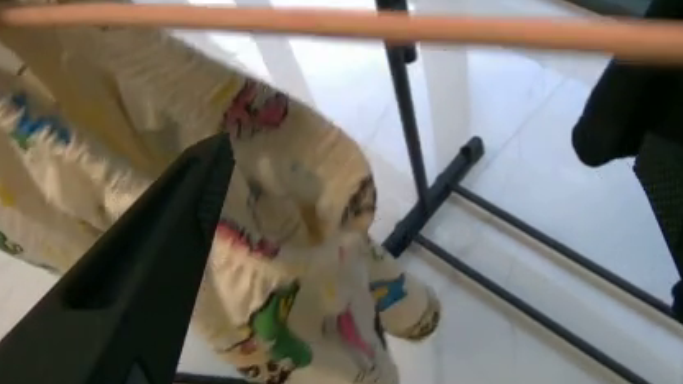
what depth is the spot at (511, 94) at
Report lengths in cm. 129.6cm
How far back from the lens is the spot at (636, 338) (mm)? 949mm
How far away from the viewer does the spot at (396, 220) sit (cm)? 121.3cm
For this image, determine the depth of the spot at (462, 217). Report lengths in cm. 117.0cm
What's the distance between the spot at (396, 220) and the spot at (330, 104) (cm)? 41.6cm
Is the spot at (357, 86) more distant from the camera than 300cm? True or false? False
